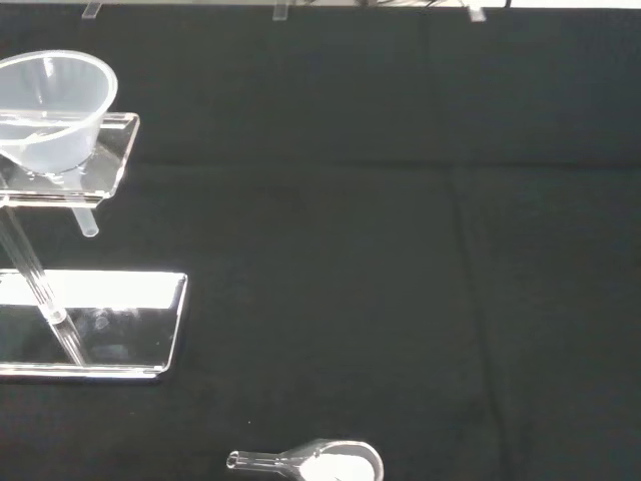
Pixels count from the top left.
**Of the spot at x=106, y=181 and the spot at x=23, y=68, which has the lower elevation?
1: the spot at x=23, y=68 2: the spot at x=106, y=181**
2

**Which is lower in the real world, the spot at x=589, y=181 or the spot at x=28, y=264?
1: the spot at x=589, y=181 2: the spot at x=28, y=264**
1

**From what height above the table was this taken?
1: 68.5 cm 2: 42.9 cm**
2

